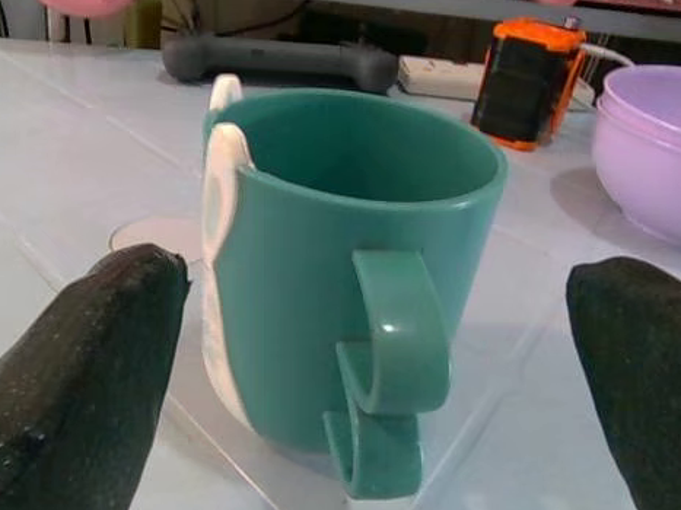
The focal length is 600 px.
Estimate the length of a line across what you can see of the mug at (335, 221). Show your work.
Real size: about 11.3 cm
Endpoints: (275, 441), (370, 95)
Apparent size = sqrt((370 - 275)^2 + (441 - 95)^2) = 359 px
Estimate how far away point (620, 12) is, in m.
0.599
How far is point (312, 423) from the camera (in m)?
0.161
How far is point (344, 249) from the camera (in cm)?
13.2
